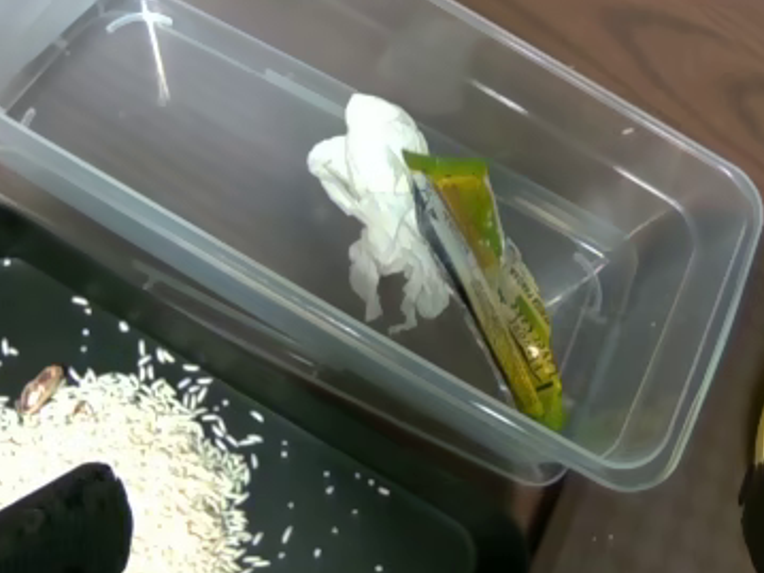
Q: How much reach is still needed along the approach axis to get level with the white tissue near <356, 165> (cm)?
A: Approximately 22.6 cm.
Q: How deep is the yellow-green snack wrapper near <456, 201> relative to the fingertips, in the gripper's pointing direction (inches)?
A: Approximately 8.5 in.
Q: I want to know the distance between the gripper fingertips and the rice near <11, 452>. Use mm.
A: Approximately 250 mm.
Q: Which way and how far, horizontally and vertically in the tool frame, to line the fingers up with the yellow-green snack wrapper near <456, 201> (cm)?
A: Right 1.2 cm and down 4.3 cm.
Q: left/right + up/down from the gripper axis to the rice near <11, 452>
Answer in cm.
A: Left 16.8 cm and down 12.1 cm.
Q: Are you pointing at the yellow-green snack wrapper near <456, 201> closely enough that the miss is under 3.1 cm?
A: No.
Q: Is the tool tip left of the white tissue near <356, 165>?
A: No.
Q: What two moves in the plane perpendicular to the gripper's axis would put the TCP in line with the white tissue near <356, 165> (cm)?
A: Left 3.3 cm and down 3.0 cm.
